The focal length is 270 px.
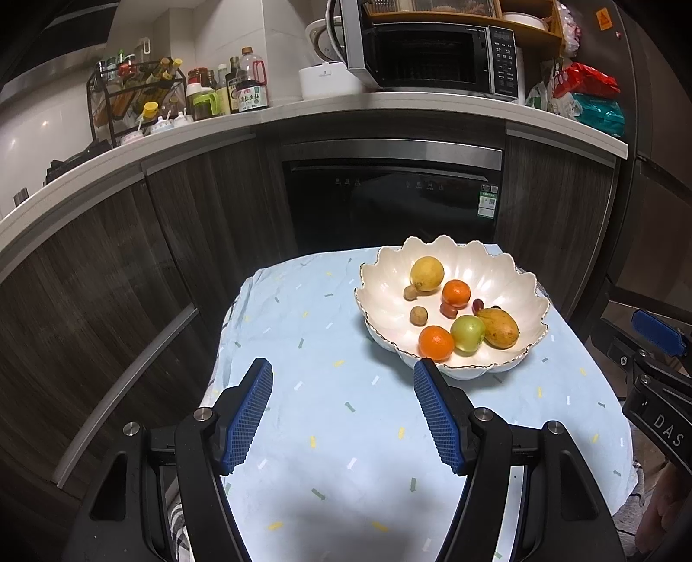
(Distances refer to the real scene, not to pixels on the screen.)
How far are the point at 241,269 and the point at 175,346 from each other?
28.0 cm

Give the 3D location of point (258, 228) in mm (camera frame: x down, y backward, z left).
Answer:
(-191, -721, 241)

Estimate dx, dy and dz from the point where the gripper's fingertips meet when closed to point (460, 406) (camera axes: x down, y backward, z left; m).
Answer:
(0.003, 0.052, -0.040)

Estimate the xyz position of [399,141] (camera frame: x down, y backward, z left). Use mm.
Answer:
(-354, -528, -132)

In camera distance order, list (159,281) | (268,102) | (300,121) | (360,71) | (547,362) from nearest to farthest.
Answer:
(547,362) < (360,71) < (159,281) < (300,121) < (268,102)

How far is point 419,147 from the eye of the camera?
519 mm

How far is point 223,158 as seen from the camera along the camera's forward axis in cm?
53.2

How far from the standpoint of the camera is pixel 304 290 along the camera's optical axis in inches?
18.23

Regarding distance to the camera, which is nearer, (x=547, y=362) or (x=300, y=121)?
(x=547, y=362)

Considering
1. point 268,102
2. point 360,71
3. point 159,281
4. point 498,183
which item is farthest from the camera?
point 268,102

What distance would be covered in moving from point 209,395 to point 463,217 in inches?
25.13

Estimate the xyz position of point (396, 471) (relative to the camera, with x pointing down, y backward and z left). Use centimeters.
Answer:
(17.7, -21.9, -5.4)

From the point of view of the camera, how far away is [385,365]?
0.33 meters

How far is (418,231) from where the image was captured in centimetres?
66.1

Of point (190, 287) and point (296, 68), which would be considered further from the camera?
point (296, 68)

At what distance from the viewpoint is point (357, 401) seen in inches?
11.51

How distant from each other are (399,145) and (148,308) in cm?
65.0

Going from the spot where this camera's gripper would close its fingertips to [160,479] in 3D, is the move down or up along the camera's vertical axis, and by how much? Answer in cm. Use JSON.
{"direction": "down", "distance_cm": 2.4}

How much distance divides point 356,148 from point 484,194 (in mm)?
325

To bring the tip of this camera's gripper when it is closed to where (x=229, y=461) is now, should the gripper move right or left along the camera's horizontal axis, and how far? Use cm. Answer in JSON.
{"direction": "left", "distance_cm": 3.2}

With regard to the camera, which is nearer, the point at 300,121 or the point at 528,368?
the point at 528,368

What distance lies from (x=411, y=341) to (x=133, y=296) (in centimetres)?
49.9

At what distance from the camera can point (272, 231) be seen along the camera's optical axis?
786 mm

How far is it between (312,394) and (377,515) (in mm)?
161

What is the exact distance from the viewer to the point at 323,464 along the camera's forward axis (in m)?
0.23

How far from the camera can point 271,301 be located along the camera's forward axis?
44.1 cm

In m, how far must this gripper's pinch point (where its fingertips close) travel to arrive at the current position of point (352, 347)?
0.23
